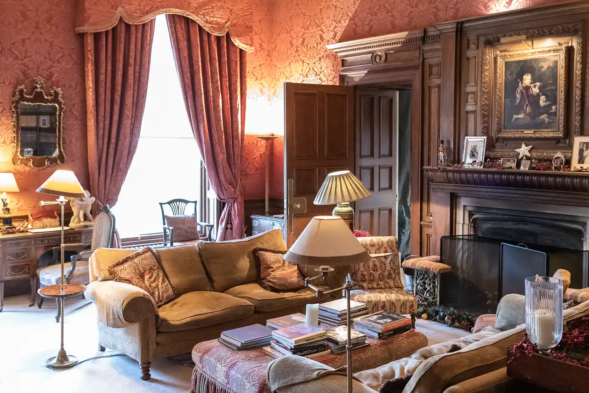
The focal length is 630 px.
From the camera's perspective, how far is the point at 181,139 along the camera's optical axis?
27.8ft

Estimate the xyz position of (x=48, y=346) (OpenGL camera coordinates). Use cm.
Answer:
(-209, -126, -548)

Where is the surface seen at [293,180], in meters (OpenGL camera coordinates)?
(-0.01, 0.19, -7.21)

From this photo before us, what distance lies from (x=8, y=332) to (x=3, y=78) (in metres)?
2.79

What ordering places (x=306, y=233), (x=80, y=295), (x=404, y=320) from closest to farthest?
(x=306, y=233)
(x=404, y=320)
(x=80, y=295)

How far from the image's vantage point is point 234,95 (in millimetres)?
8649

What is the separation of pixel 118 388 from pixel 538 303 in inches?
123

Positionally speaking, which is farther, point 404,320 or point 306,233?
point 404,320

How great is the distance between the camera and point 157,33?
8131 millimetres

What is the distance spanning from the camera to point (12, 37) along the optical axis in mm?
6926

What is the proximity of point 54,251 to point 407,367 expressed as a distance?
16.3 feet

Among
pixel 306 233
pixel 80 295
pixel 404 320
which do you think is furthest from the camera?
pixel 80 295

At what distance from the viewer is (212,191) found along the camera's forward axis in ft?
28.5

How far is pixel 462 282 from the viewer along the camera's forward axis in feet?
19.7

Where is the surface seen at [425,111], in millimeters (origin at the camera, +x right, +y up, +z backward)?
(1421, 920, -6716)

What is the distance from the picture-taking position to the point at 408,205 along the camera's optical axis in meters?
8.45

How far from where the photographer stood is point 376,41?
23.3 feet

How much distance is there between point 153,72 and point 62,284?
3.82 m

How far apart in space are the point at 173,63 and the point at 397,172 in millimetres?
3318

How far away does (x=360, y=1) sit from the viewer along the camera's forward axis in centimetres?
757

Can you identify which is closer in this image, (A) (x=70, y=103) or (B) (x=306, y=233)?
(B) (x=306, y=233)

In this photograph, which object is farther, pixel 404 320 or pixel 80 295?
pixel 80 295

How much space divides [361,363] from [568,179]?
2.59 m
